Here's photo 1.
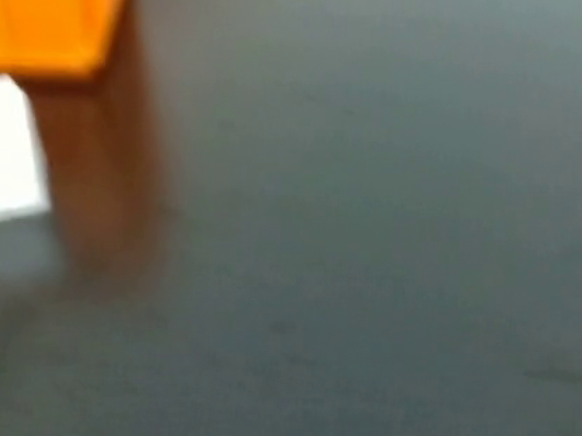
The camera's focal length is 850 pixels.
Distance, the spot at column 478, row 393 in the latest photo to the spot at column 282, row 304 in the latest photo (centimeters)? ~7.2 cm.
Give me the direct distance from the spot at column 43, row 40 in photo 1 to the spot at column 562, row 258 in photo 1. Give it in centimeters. ~24.4 cm.
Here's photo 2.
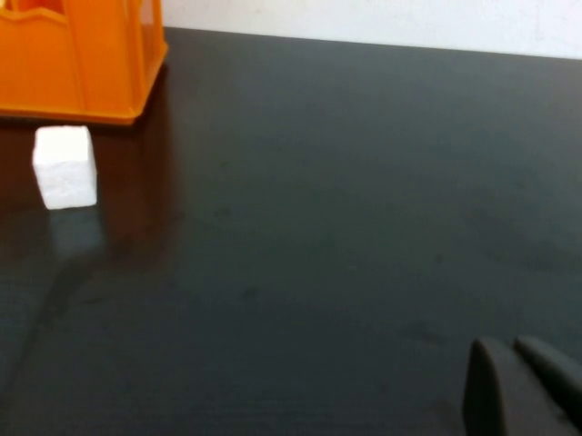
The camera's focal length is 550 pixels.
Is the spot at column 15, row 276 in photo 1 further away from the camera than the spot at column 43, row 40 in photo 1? No.
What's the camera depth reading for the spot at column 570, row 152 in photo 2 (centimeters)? ~43.0 cm.
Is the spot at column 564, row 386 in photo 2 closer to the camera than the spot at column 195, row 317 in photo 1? Yes.
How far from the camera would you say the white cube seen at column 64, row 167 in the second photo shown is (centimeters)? ~30.4 cm.
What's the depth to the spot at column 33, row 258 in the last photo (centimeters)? ~28.5 cm.
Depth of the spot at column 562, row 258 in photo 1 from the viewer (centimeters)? ~30.7 cm.
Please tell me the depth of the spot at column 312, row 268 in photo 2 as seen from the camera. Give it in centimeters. ~30.0 cm.
